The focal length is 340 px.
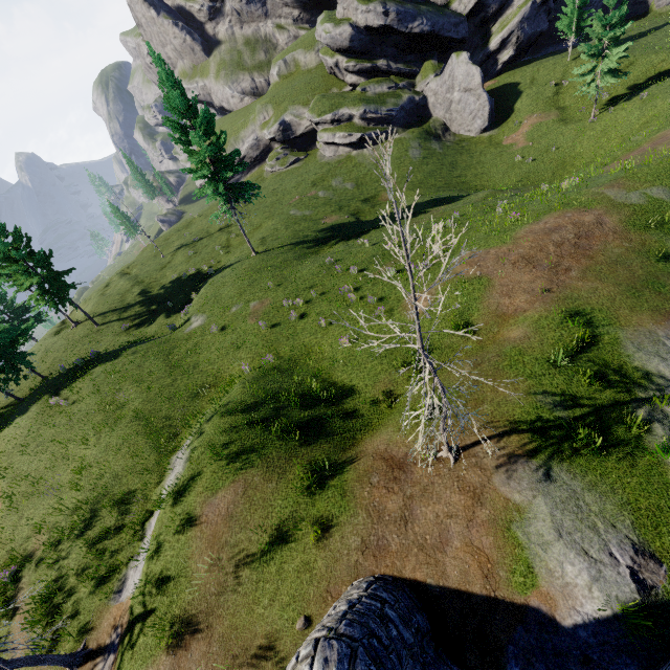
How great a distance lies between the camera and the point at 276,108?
1986 inches

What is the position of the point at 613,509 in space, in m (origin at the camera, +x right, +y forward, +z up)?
(6.73, 8.08, -4.20)

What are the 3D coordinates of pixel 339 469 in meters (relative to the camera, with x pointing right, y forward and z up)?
(0.16, 11.38, -4.57)

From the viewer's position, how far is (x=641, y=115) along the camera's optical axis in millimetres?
28844

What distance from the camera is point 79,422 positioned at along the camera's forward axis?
784 inches

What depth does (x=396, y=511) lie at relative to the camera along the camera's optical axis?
9.62 metres

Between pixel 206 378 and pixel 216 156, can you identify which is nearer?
pixel 206 378

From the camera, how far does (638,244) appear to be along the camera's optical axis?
15336mm

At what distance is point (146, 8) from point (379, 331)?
256 feet

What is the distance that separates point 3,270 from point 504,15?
61.5 metres

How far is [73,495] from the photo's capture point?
1630 cm

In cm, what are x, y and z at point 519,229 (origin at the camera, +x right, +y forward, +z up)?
(1005, 1822, 572)

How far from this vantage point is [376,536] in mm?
9336

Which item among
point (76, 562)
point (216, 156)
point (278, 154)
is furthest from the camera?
point (278, 154)

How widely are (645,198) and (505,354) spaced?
40.4 ft

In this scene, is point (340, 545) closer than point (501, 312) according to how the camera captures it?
Yes

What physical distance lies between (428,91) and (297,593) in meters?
54.2

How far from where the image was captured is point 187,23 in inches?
2450

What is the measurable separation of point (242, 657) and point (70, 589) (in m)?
9.07

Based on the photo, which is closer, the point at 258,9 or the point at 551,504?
the point at 551,504

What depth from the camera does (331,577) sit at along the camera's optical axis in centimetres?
909

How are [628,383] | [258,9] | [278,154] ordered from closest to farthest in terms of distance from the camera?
1. [628,383]
2. [278,154]
3. [258,9]

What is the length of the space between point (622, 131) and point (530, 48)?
33.1 meters
